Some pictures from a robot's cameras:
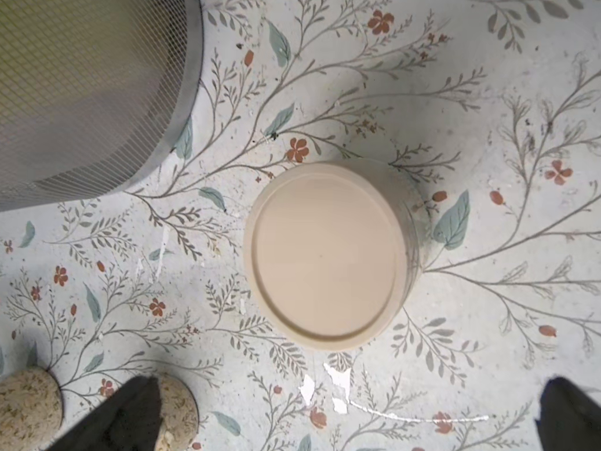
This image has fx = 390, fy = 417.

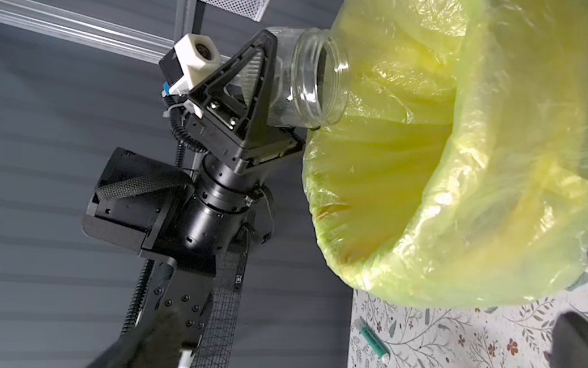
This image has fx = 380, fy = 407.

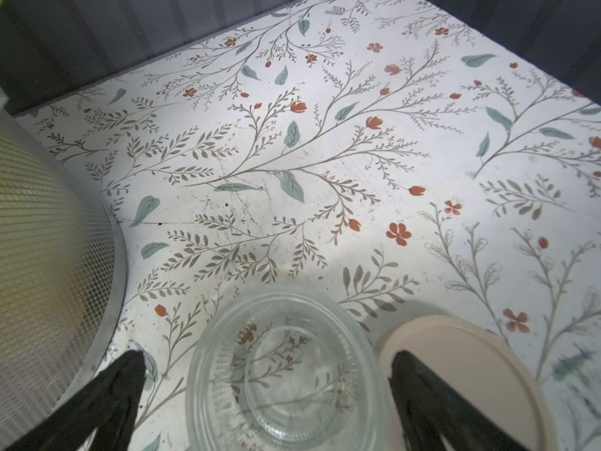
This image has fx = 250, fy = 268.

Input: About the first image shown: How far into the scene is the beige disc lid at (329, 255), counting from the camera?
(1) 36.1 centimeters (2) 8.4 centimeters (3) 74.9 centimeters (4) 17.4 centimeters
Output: (4) 17.4 centimeters
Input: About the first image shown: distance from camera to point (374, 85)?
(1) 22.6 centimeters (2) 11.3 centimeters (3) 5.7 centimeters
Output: (1) 22.6 centimeters
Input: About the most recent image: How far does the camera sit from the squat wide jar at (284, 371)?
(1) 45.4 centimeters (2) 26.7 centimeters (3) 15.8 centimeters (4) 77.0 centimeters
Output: (3) 15.8 centimeters
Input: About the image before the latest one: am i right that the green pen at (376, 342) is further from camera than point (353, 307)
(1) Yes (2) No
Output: (2) No
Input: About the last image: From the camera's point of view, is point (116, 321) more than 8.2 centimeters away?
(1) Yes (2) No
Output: (1) Yes
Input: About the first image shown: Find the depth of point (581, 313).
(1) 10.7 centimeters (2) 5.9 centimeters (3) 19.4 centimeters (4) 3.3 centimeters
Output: (3) 19.4 centimeters
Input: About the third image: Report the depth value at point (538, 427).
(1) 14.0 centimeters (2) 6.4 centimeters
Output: (1) 14.0 centimeters
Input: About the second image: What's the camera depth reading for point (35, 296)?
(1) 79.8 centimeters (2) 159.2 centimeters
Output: (1) 79.8 centimeters
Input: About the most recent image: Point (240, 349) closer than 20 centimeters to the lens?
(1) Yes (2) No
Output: (1) Yes
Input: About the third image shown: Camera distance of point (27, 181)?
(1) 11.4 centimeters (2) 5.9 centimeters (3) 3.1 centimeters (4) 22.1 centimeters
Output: (1) 11.4 centimeters
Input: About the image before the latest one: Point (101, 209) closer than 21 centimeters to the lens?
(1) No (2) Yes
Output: (1) No
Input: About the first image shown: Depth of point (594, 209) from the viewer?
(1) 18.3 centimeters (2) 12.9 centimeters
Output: (1) 18.3 centimeters
